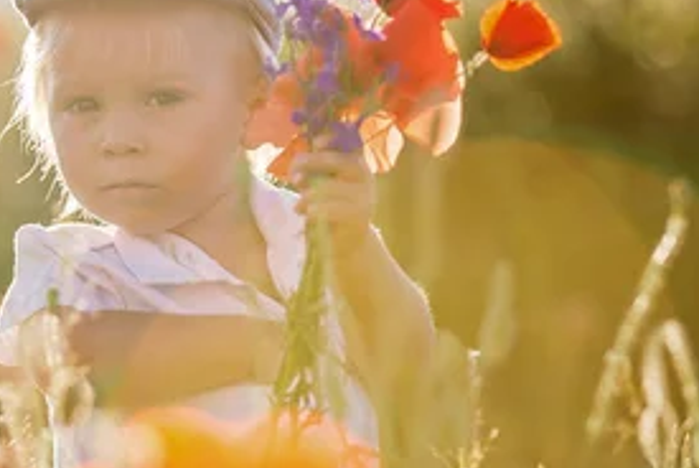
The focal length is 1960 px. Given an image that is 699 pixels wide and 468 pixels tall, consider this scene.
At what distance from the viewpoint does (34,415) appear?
72.6 inches

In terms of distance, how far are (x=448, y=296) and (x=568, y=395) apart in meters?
0.94

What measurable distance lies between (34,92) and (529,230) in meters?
3.79

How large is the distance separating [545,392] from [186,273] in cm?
277

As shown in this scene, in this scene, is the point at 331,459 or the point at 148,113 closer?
the point at 331,459

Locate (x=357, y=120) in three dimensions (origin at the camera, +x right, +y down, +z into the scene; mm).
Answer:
(7, -115, 2008)

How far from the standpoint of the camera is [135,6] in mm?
2716

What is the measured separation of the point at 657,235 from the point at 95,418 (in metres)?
4.17

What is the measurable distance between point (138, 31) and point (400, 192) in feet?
12.4

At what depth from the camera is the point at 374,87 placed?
6.49ft

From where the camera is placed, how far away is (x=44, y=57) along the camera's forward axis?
275cm

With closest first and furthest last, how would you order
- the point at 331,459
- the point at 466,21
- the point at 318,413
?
1. the point at 331,459
2. the point at 318,413
3. the point at 466,21

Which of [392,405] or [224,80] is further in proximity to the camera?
[224,80]

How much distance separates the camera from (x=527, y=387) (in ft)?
19.1

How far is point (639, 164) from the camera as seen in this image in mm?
6719

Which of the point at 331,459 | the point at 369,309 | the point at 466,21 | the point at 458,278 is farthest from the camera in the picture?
the point at 466,21

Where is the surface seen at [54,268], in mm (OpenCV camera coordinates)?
(-427, 49, 2820)

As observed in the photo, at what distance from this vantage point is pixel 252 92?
2798 mm

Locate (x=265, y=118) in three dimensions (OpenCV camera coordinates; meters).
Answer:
(-0.09, -0.12, 2.09)

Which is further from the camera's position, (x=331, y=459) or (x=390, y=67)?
(x=390, y=67)

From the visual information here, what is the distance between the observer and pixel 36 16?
9.29 feet

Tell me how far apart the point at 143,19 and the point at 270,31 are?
0.22 meters

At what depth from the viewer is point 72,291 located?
9.14 feet
